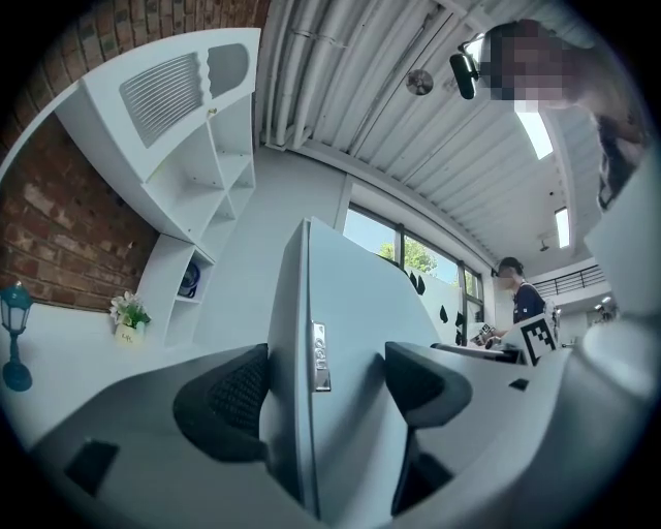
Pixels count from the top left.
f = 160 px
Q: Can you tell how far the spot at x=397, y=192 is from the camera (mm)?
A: 1790
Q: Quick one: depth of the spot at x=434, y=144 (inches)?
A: 50.7
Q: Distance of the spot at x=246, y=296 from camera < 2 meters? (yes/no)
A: Yes
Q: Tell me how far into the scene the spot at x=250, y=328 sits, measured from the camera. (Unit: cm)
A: 96.1
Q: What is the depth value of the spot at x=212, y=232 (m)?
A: 0.864
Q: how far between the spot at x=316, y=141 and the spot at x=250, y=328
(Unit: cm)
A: 205.2
